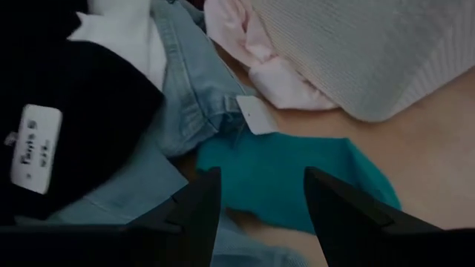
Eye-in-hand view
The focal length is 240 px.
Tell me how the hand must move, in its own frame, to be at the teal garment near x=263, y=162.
Go 8 millimeters right, 31 millimeters down and 75 millimeters forward.
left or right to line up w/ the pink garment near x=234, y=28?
It's left for the pink garment near x=234, y=28.
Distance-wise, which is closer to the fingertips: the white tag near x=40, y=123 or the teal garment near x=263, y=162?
The teal garment is closer.
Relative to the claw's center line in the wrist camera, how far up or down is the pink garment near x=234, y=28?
Nudge it 73 millimeters up.
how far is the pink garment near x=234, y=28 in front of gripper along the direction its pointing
About 189 millimeters along the axis.
